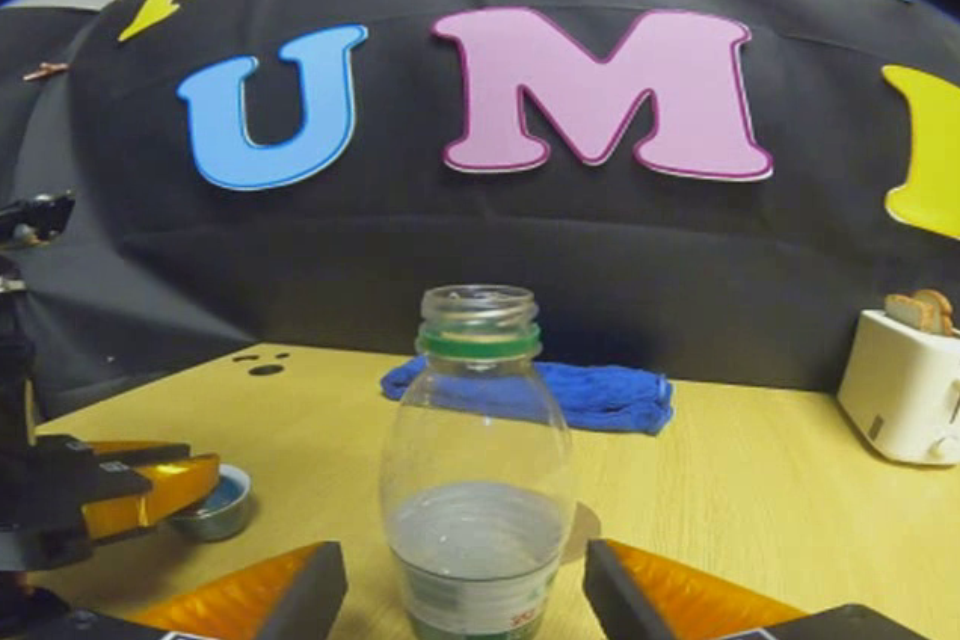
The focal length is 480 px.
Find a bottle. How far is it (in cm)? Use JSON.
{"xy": [479, 476], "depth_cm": 13.4}
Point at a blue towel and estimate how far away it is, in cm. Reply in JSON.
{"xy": [613, 397], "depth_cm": 45.6}
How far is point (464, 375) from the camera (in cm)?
12.9
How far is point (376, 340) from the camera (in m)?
0.64
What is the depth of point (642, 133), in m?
0.41
